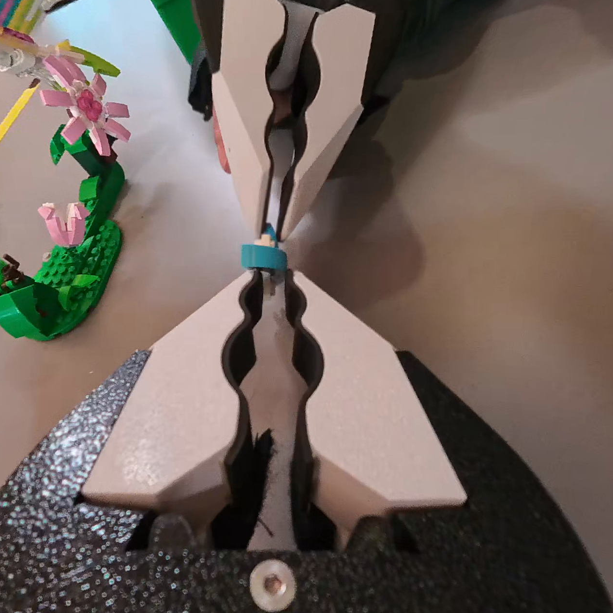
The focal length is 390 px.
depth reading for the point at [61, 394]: 19.7 cm
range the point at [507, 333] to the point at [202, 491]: 12.9 cm
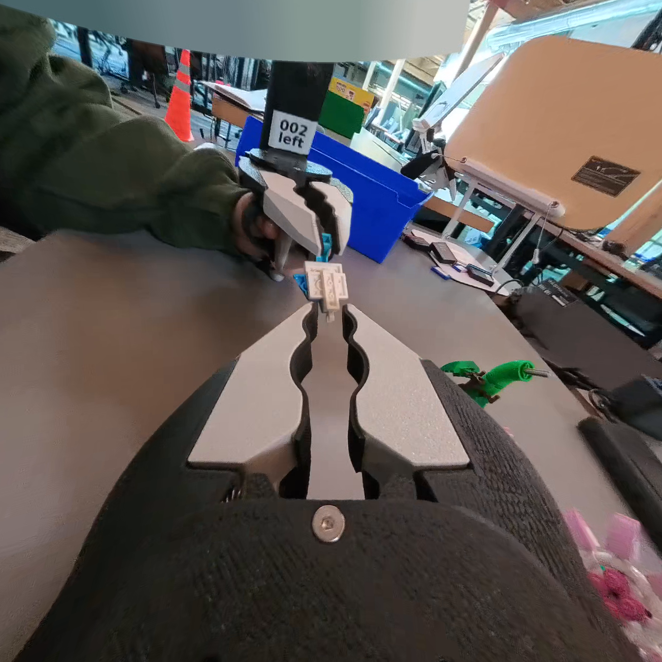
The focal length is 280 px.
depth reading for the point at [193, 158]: 26.8 cm
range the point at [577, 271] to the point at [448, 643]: 216.7 cm
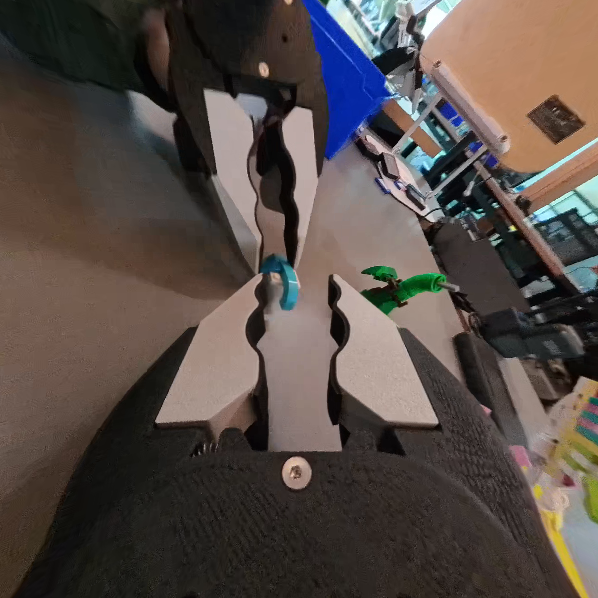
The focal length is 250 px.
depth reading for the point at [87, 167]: 15.7 cm
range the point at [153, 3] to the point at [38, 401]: 22.3 cm
